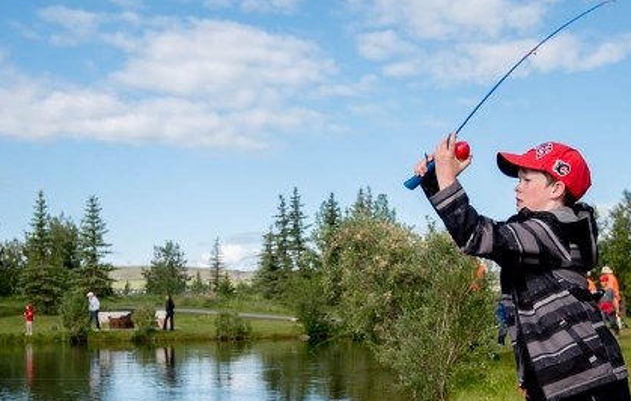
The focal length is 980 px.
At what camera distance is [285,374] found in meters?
29.3

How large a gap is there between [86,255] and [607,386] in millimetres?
75189

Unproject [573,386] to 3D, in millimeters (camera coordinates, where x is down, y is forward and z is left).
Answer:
(907, 4702, -1258)

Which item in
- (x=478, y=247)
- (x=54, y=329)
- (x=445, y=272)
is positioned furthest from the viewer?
(x=54, y=329)

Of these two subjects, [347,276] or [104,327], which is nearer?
[347,276]

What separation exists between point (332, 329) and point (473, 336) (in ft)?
91.4

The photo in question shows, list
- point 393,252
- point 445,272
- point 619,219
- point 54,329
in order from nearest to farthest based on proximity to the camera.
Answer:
point 445,272 < point 393,252 < point 54,329 < point 619,219

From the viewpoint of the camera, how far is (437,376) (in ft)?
59.2

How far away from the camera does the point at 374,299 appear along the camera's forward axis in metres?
23.4

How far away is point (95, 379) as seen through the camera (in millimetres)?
28592

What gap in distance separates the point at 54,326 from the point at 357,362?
20.7 m

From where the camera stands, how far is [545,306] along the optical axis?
490 cm

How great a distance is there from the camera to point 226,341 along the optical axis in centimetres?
4785

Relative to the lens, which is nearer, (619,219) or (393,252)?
(393,252)

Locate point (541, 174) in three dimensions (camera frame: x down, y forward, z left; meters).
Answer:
(-0.14, 5.25, -1.21)

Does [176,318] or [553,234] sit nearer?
[553,234]

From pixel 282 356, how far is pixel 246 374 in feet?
27.0

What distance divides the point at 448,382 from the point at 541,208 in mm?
13907

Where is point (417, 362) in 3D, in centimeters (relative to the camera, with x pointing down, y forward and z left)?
(300, 1801, -190)

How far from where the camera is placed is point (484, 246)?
4.74 metres

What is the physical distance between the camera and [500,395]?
51.7ft

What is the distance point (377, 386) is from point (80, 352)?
821 inches

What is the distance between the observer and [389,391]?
23.4 m
